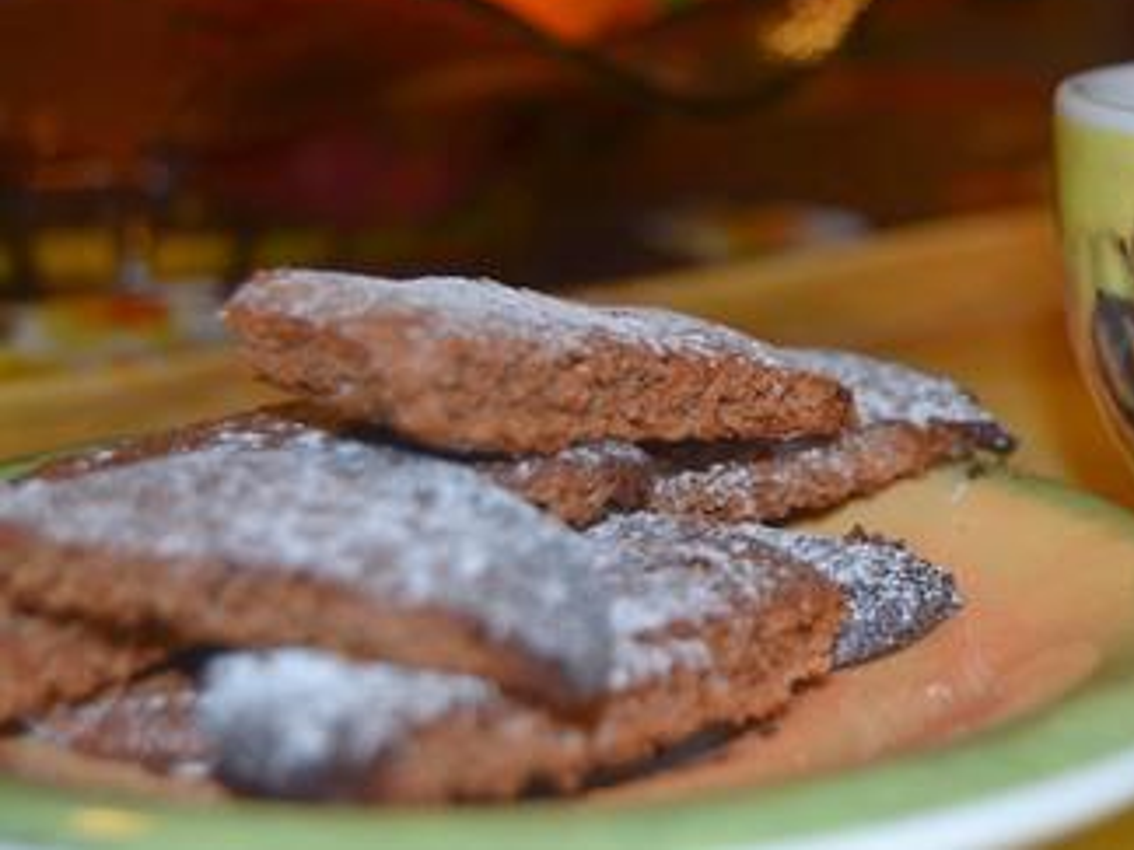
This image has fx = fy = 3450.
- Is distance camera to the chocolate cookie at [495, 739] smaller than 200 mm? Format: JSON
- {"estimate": false}
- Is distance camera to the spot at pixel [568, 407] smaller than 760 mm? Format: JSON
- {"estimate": true}
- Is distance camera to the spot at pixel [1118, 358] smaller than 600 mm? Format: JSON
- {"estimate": true}
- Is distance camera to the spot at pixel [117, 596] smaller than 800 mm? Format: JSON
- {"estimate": true}
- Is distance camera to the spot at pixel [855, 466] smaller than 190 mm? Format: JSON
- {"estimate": false}
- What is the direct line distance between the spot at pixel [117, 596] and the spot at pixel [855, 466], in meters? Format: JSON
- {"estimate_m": 0.120}
